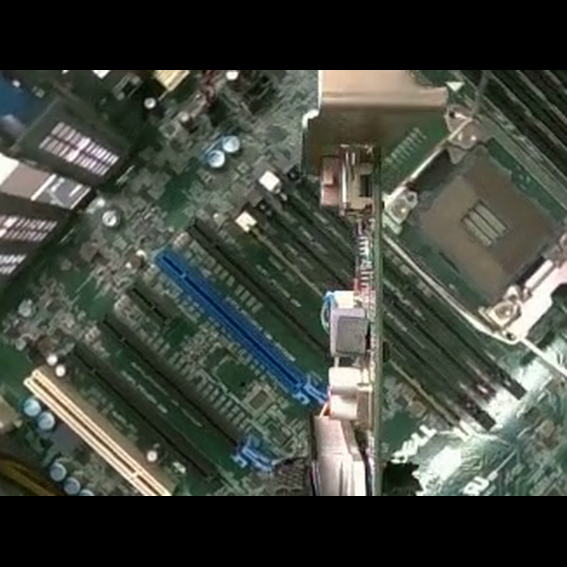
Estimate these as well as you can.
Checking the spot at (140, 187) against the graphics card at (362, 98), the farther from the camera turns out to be the spot at (140, 187).
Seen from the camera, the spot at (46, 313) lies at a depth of 32.8 cm.
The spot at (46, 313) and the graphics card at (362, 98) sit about 24.9 cm from each other.
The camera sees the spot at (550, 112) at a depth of 31.8 cm.
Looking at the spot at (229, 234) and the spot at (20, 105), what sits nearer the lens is the spot at (20, 105).
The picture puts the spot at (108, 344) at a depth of 32.8 cm.
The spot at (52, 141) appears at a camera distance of 23.8 cm.
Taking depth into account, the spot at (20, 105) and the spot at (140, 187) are 11.4 cm apart.
